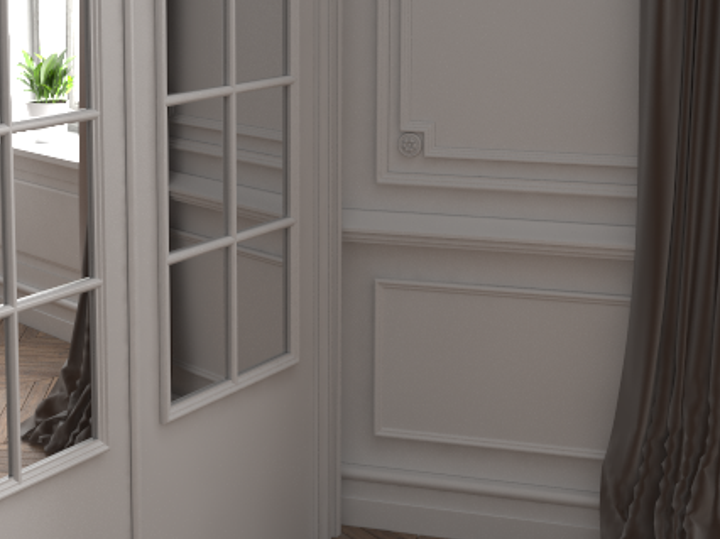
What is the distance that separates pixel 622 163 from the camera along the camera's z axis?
355cm

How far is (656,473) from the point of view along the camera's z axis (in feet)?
11.7

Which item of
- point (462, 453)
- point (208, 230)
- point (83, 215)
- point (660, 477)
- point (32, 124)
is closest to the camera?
point (32, 124)

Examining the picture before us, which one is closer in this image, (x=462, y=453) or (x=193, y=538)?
(x=193, y=538)

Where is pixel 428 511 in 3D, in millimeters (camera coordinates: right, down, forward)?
(168, 599, 3846)

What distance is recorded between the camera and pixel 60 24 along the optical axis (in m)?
2.73

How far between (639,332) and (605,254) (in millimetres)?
198

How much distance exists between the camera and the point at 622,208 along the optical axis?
358 cm

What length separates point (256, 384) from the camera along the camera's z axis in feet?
11.4

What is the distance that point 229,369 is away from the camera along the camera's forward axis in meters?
3.37

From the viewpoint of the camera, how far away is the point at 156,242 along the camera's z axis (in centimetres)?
307

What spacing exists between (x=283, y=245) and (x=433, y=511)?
823 millimetres

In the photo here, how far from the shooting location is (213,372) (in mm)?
3319

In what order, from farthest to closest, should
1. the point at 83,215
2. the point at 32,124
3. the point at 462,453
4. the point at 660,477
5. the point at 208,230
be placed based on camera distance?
the point at 462,453, the point at 660,477, the point at 208,230, the point at 83,215, the point at 32,124

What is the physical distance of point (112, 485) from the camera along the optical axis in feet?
10.0

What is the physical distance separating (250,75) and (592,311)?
40.1 inches

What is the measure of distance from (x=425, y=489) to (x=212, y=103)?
1.21m

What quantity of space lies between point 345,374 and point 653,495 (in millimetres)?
805

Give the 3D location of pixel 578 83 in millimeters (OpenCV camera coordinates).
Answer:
(515, -440, 3538)

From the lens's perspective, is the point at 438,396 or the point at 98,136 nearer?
the point at 98,136

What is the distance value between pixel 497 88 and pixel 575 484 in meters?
0.99

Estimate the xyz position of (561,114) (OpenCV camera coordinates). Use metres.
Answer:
(0.48, -0.37, 3.56)

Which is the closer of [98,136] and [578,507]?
[98,136]
